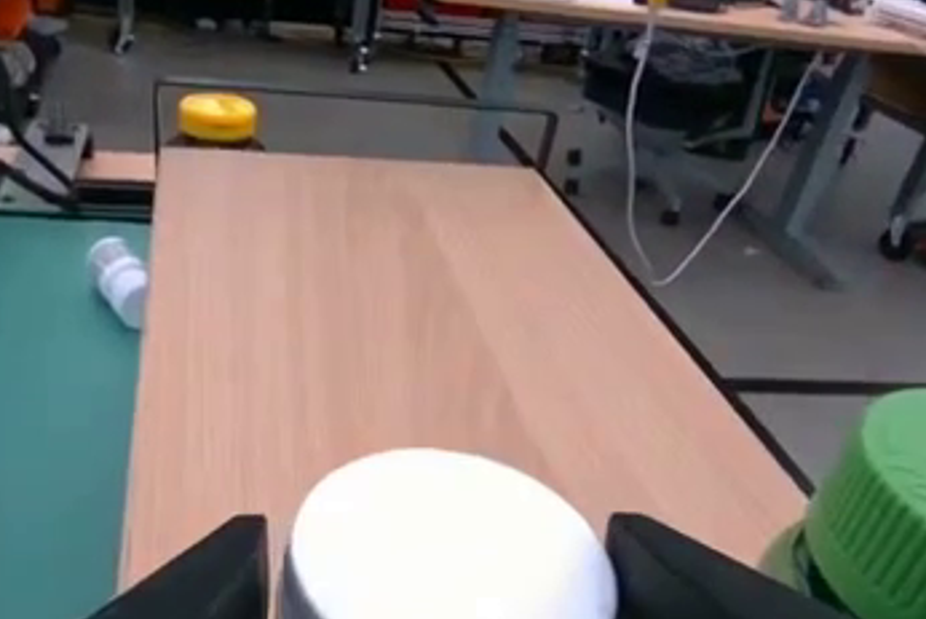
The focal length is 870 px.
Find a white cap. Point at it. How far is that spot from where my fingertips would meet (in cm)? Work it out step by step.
Where the fingertips would meet: pixel (433, 549), depth: about 10.9 cm
White cap: pixel (445, 556), depth: about 9.6 cm
Forward = object depth - fingertip depth = 9.6 - 10.9 = -1.3 cm
Right of the fingertips: about 0.0 cm
Down from the fingertips: about -0.1 cm
Distance = sqrt(forward^2 + right^2 + down^2) = sqrt((-1.3)^2 + 0.0^2 + (-0.1)^2) = 1.3 cm
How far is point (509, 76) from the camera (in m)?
2.681
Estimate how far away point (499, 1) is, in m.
2.208
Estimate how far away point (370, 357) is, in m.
0.292
